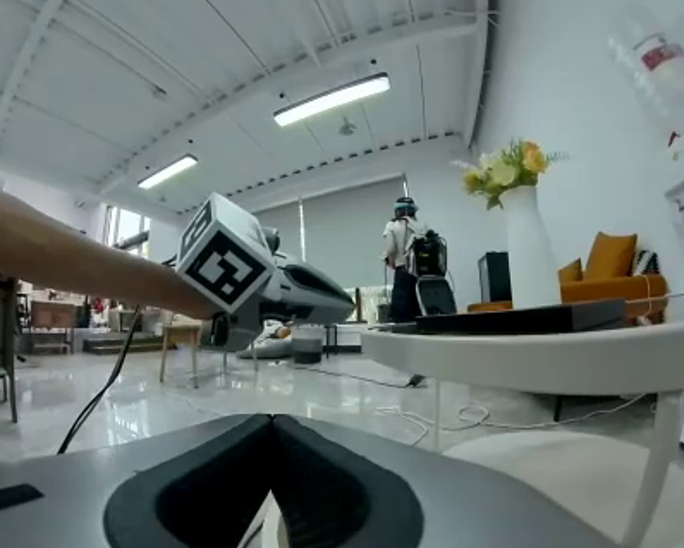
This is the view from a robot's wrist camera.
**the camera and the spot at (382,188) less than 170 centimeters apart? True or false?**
False

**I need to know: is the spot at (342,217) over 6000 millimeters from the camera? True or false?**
False

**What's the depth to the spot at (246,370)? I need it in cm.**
About 225.9 centimeters

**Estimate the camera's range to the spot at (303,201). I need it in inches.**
About 169.9 inches

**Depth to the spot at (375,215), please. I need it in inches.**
About 155.9 inches

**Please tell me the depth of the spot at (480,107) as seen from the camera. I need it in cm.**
About 285.0 centimeters

